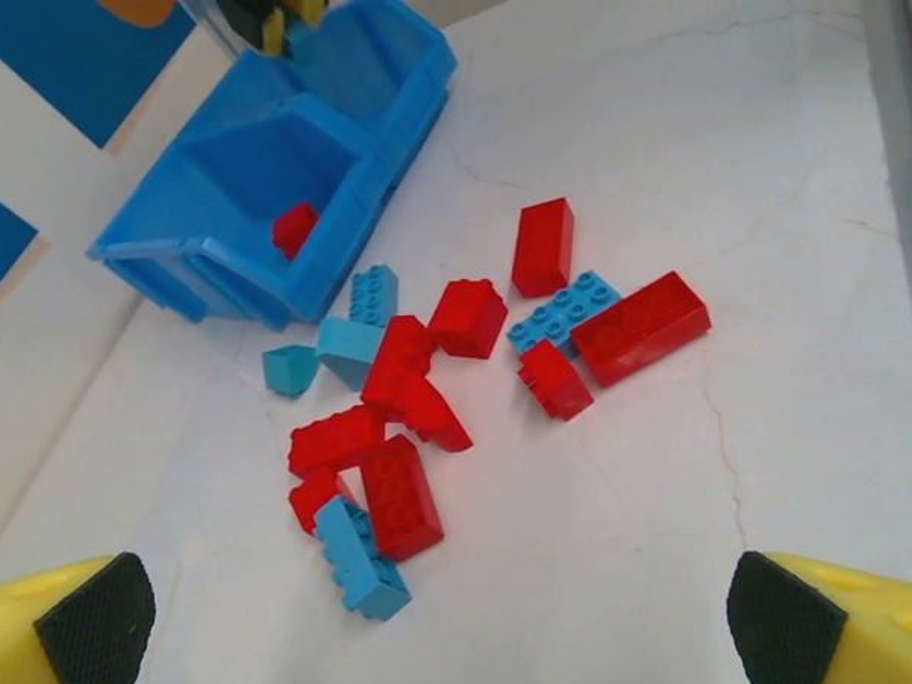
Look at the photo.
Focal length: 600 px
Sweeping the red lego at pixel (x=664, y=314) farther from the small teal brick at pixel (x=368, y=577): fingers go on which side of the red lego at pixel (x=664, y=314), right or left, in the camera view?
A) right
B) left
B
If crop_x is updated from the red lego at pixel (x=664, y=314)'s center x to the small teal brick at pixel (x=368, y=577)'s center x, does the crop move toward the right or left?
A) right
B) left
B
